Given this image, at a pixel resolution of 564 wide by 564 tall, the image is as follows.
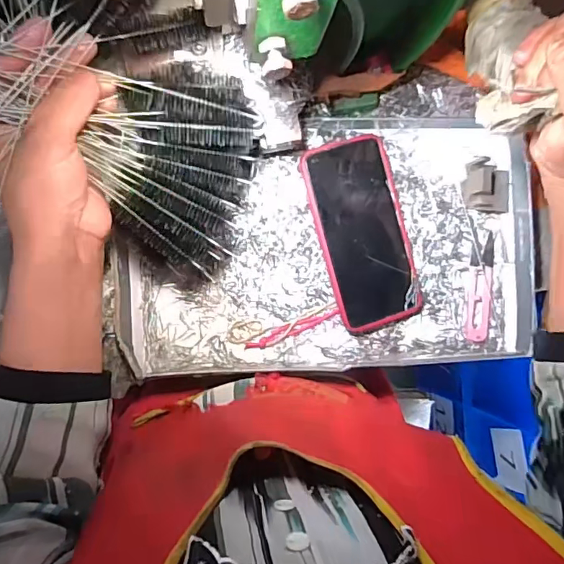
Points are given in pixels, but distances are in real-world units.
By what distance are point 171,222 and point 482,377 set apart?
0.72m

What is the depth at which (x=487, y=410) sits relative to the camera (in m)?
0.88

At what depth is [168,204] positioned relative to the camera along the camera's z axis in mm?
333

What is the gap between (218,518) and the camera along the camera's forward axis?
27.7cm

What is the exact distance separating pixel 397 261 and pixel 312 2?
0.27 meters

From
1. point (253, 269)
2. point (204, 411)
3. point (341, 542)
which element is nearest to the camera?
point (341, 542)

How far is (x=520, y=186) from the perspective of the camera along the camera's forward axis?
455 millimetres

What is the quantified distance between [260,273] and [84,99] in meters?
0.20

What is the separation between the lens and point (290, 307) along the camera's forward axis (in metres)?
0.44

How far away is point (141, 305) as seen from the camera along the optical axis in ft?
1.38

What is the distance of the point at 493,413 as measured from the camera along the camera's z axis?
867 mm

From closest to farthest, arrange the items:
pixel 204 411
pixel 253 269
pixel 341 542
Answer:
1. pixel 341 542
2. pixel 204 411
3. pixel 253 269

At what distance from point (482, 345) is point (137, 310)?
1.041 ft

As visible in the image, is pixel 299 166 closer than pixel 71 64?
No

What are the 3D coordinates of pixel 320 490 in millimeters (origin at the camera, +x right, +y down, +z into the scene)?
(25, 133, 311)

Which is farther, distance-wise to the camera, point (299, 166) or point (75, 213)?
point (299, 166)

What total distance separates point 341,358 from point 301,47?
0.879 ft

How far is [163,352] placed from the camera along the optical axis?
1.394ft

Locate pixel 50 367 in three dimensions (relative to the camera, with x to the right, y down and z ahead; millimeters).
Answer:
(-148, 55, 308)

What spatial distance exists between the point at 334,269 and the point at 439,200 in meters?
0.12

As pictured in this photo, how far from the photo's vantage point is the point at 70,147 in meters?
0.29

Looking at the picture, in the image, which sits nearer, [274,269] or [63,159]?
[63,159]

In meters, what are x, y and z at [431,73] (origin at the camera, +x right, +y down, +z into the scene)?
(0.141, -0.197, 0.477)
